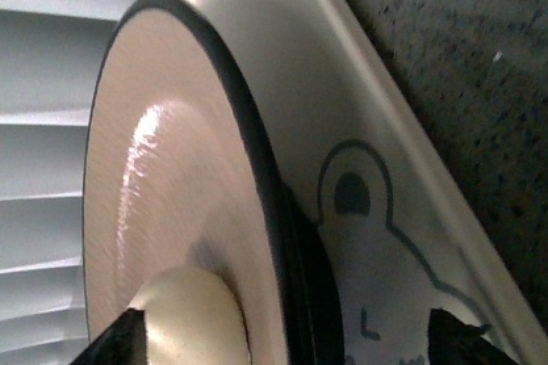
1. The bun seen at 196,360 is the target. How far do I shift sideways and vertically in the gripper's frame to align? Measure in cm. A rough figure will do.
left 2 cm / down 4 cm
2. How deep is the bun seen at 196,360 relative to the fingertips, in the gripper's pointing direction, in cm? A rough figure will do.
3 cm
